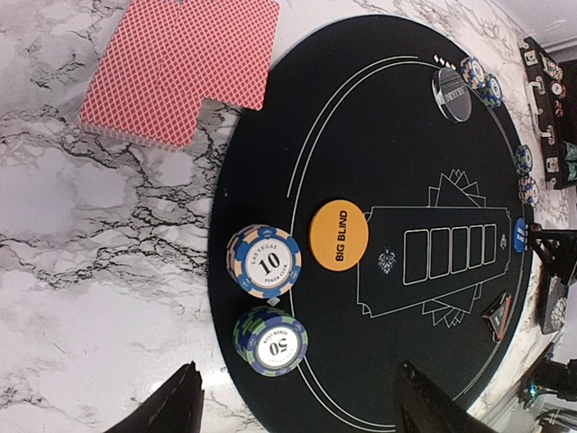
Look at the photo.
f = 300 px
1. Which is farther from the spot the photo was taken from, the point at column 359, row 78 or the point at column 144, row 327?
point at column 359, row 78
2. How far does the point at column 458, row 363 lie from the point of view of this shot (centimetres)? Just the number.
29.2
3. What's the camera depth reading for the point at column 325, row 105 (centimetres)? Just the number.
20.6
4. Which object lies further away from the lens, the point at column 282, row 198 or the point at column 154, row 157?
point at column 282, row 198
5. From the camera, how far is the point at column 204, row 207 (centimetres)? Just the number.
17.3
